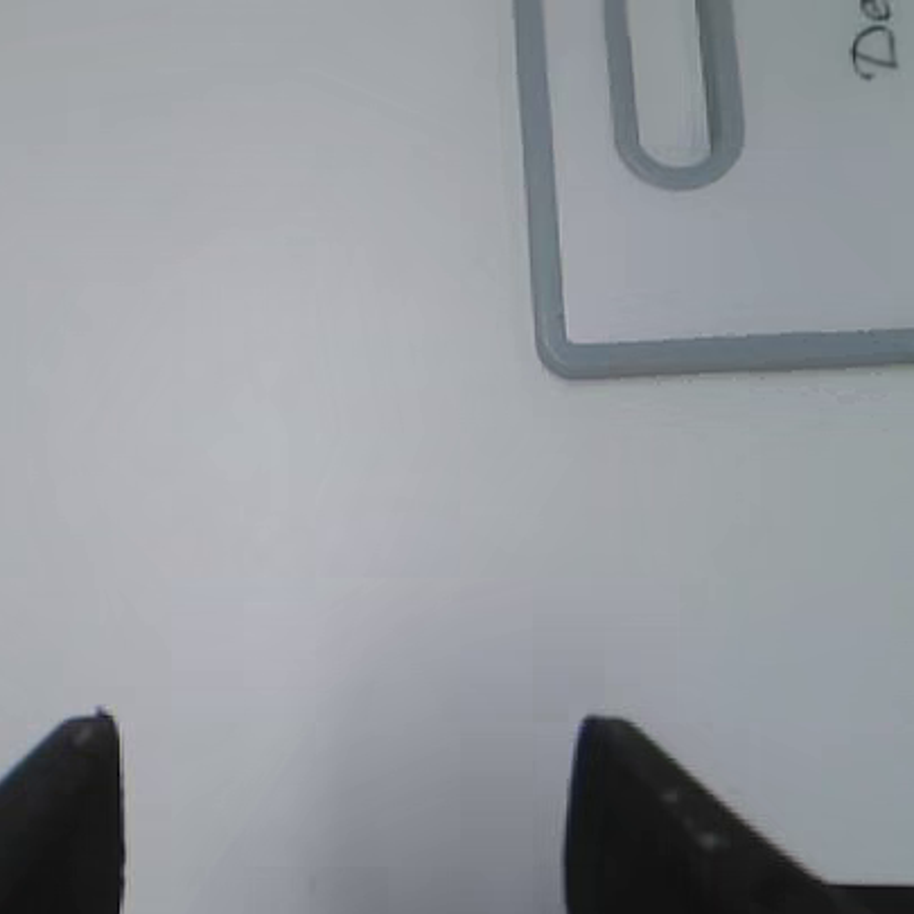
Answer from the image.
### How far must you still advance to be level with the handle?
27.8 centimeters

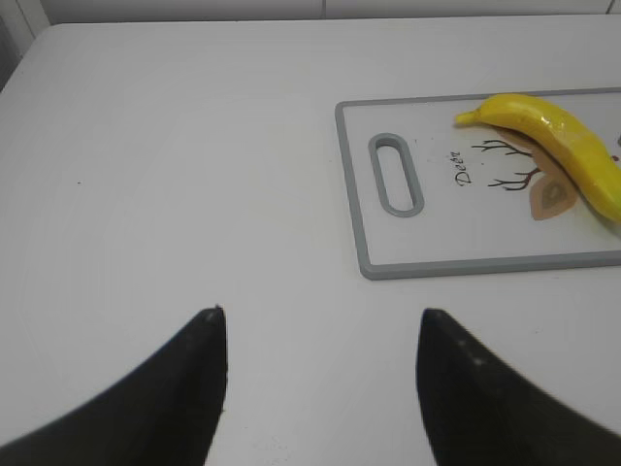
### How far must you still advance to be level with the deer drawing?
31.9 centimeters

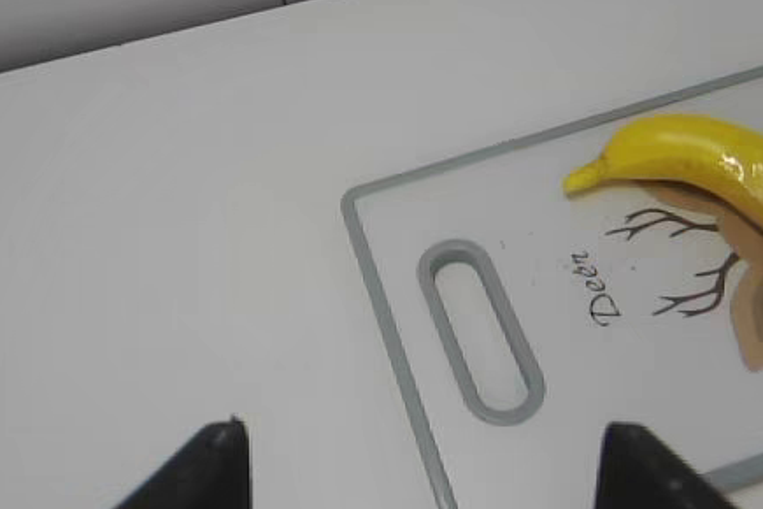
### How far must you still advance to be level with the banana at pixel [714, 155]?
33.7 centimeters

